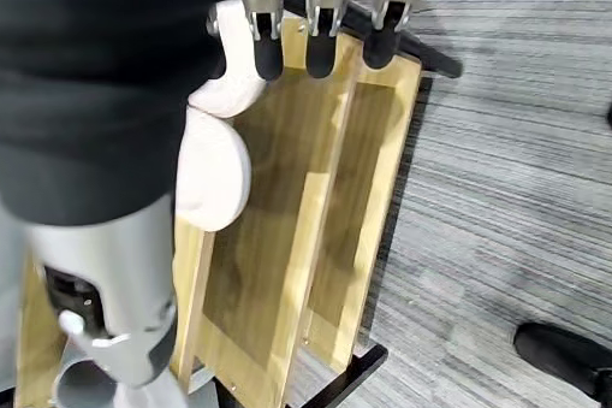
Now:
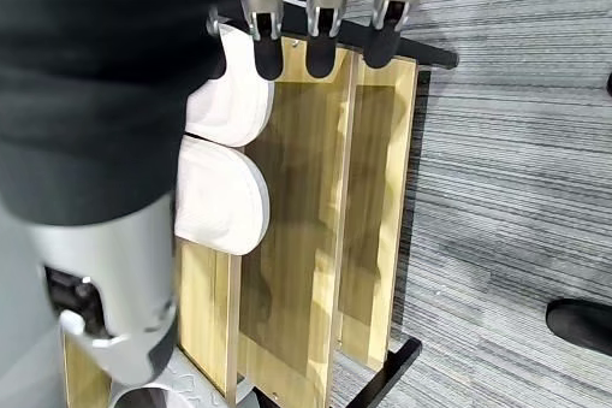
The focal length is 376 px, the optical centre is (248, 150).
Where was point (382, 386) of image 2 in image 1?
[342, 390]
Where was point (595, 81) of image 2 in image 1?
[597, 108]
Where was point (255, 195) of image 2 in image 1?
[236, 170]
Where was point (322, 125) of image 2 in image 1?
[316, 117]
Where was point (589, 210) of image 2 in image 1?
[572, 236]
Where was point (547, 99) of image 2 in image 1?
[546, 120]
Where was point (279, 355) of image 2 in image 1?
[242, 346]
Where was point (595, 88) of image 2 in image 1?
[595, 115]
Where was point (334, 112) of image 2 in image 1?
[330, 104]
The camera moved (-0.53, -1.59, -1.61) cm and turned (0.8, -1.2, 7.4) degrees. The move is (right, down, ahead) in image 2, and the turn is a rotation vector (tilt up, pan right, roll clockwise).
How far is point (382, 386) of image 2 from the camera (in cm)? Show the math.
In image 1: (342, 390)
Lens distortion: small
With the camera's turn undone = (342, 390) rotated by (-0.8, 1.2, -7.4) degrees = (382, 384)
Parallax in y = 384 − 386 = -2 px, too small to triangulate
Depth by eye ≈ 60.1 cm
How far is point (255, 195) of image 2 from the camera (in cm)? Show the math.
In image 1: (236, 170)
Lens distortion: small
With the camera's turn undone = (236, 170) rotated by (-0.8, 1.2, -7.4) degrees = (247, 176)
Parallax in y = 176 − 195 = -19 px
Pixels from centre = 176 − 150 = 26 px
Depth = (focal length × move down − pixels from centre × move ahead) / parallax = (376 × (-1.59) − 26 × (-1.61)) / (-19) = (-597.84 − (-41.86)) / (-19) = -555.98 / (-19) = 29.3 cm
